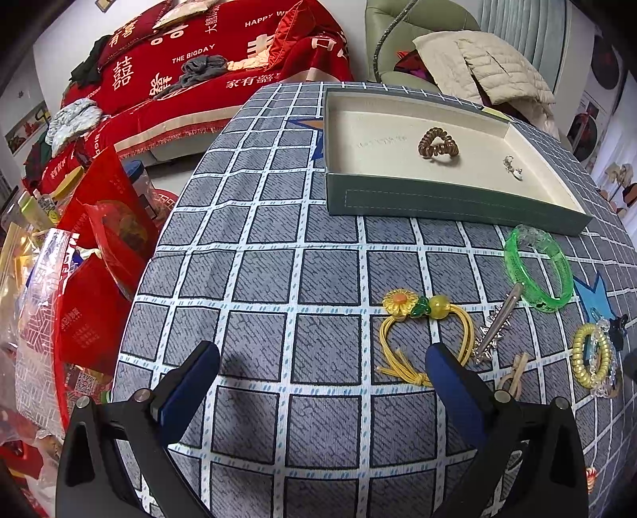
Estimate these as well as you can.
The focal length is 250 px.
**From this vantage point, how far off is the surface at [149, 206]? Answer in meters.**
0.403

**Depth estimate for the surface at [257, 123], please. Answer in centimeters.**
25.7

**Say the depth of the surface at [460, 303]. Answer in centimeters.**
13.0

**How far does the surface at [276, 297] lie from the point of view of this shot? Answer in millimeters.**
136

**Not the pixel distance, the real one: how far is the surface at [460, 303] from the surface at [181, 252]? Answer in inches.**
7.4

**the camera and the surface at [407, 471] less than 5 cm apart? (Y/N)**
N.

